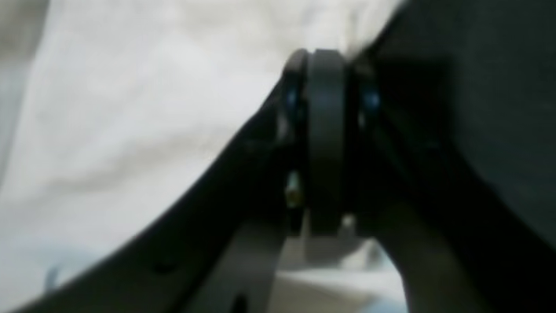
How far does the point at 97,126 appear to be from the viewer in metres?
0.140

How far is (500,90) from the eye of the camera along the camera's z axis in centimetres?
10.7

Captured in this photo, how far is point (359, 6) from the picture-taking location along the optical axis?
0.112 m

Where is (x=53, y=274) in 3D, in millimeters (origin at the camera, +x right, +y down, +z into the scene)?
(-71, 37, 154)

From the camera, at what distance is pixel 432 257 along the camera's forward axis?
67 mm

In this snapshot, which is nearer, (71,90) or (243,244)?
(243,244)

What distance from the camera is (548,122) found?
105 mm

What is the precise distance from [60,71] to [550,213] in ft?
0.500

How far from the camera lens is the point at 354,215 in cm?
10.1

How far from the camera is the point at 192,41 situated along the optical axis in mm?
129

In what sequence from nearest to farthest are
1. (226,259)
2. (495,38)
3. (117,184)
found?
(226,259) → (495,38) → (117,184)

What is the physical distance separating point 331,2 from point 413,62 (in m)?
0.028

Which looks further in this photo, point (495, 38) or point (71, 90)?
point (71, 90)

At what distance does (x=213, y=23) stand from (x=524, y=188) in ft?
0.325

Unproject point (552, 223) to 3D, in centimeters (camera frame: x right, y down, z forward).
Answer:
(7.6, 1.9, 11.2)

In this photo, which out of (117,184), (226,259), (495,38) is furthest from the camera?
(117,184)

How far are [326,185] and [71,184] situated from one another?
91mm

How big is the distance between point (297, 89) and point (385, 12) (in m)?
0.037

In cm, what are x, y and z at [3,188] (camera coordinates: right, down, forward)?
(-8.9, 1.0, 15.7)

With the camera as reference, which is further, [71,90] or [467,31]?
[71,90]

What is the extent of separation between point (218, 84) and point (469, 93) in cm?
7.2

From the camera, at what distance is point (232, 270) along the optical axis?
0.223ft

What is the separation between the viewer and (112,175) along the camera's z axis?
140 millimetres
